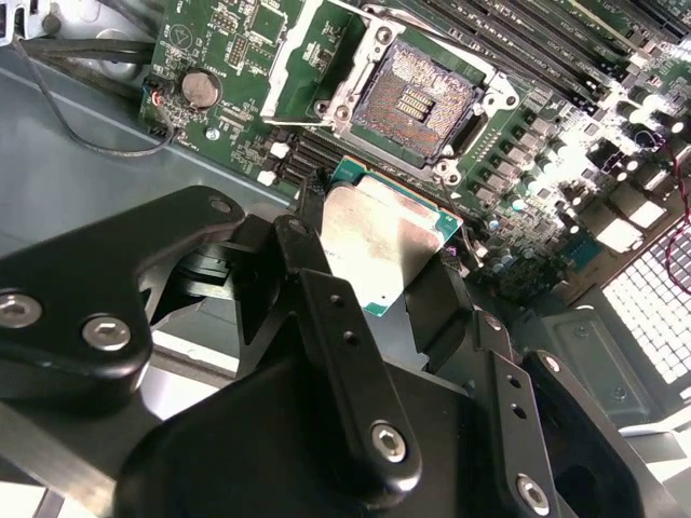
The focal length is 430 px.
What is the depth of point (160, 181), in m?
0.237
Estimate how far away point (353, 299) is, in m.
0.091
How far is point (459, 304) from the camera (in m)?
0.129
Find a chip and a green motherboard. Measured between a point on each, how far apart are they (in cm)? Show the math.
Chip: pixel (416, 103), depth ≈ 24.5 cm
Green motherboard: pixel (516, 112), depth ≈ 24.9 cm
Difference in the image plane ≈ 6.0 cm
Depth difference = 24.9 - 24.5 = 0.4 cm
Distance = √(difference in the image plane² + depth difference²) = √(6.0² + 0.4²) = 6.0 cm
